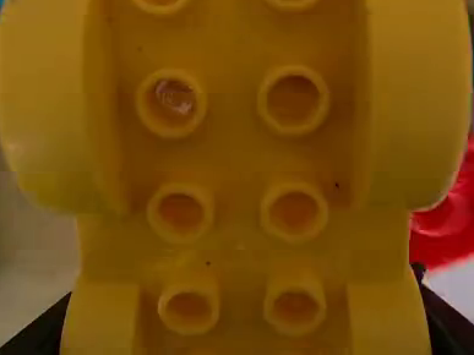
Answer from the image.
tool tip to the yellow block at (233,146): 42 mm.
